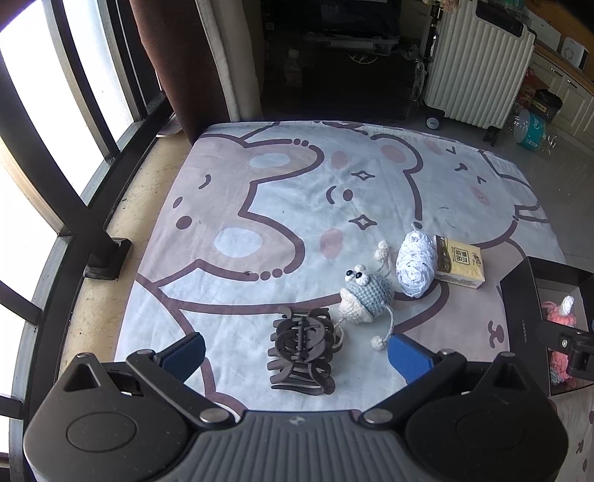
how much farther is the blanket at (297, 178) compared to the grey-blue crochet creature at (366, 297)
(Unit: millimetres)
147mm

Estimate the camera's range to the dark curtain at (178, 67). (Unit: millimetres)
332mm

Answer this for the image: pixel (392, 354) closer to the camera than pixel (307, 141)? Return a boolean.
True

